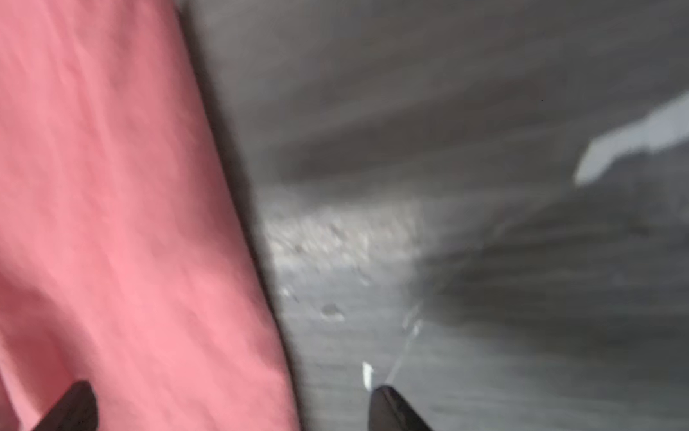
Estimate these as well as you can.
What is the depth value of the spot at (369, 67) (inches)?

It's 3.8 inches away.

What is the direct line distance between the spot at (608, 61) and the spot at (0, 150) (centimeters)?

They're about 17.8 centimeters apart.

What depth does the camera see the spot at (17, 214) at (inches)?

Maybe 5.7 inches.

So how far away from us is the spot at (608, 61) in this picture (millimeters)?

Close to 87 millimeters.

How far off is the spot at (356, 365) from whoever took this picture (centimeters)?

The spot at (356, 365) sits about 13.6 centimeters away.

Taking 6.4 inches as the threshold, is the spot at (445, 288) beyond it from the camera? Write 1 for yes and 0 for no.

0

